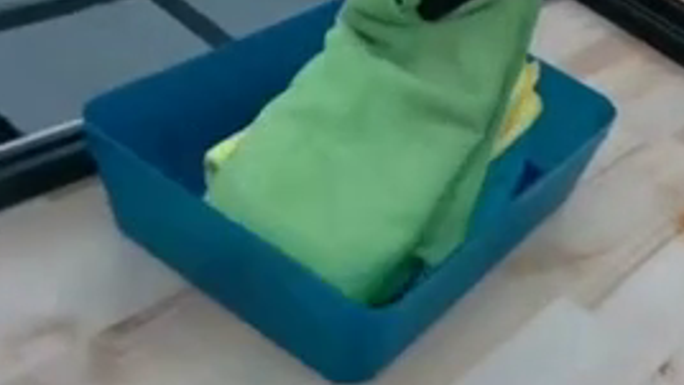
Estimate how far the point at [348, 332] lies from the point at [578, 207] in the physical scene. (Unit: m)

~0.229 metres

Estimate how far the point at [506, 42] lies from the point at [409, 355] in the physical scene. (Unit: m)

~0.175 metres

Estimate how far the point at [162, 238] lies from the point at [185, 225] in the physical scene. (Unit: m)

~0.027 metres

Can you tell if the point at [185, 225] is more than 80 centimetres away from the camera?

No

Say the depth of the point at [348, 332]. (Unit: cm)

~36.8 centimetres

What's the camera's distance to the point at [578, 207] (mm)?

~531 millimetres

